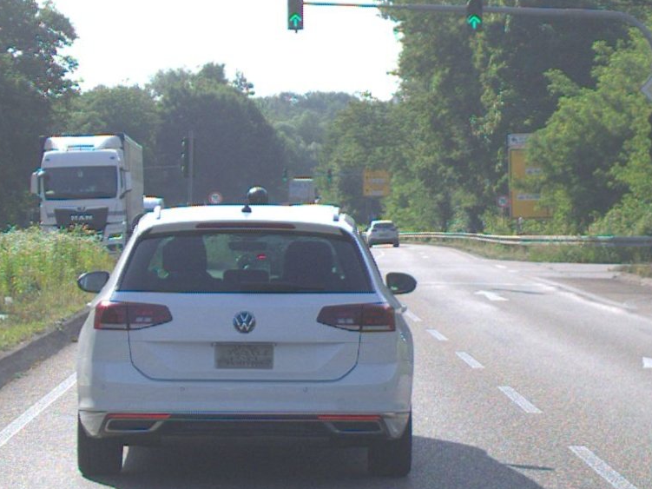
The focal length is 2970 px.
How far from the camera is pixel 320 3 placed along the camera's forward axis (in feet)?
210

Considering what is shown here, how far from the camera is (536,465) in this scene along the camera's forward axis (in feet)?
56.8

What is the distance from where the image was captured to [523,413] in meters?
21.2

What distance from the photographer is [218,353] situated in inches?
566

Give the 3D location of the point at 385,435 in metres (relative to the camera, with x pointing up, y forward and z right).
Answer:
(-0.92, 14.44, 0.29)

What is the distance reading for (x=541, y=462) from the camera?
1741 cm

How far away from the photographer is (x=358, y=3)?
64416 mm

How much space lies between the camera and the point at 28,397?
22762 millimetres

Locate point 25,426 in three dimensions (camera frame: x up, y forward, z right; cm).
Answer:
(-120, 1970, -199)

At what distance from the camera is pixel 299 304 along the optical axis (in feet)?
47.3

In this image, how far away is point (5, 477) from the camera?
16.2m

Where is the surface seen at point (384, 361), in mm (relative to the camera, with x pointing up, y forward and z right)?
(-568, 14474, 284)
